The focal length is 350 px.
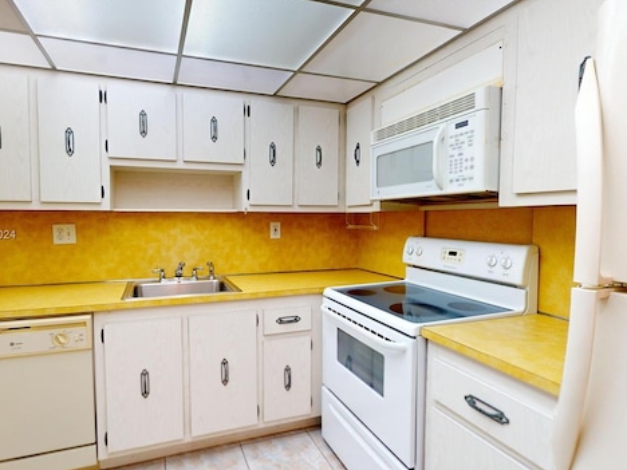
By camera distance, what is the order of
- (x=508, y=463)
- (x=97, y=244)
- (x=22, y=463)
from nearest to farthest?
(x=508, y=463) → (x=22, y=463) → (x=97, y=244)

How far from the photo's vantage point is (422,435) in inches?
55.1

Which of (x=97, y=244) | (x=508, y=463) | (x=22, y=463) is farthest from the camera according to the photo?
(x=97, y=244)

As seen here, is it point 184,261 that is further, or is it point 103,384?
point 184,261

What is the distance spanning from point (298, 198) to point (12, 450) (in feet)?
6.44

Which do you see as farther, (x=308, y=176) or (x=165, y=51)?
(x=308, y=176)

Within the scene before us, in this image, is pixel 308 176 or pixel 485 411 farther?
pixel 308 176

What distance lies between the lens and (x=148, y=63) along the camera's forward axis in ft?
5.53

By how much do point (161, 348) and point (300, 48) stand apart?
5.32 ft

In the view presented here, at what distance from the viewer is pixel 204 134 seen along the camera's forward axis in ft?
6.65

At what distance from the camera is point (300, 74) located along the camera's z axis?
1927 mm

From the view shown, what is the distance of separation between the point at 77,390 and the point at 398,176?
6.17 ft

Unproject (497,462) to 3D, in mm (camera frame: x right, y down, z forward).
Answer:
(540, 680, 1129)

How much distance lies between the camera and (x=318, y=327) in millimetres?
2113

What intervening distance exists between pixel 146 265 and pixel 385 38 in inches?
73.4

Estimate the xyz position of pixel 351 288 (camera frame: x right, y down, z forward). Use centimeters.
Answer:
(20, 30, 201)

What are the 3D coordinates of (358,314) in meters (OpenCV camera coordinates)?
(0.20, 0.36, 1.67)

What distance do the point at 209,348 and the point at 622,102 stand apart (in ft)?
5.96

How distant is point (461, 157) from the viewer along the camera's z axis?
1504 mm

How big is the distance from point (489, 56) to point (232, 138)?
1337mm

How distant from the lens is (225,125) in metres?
2.09

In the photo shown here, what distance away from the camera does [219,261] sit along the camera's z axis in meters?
2.41

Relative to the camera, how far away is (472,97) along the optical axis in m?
1.47
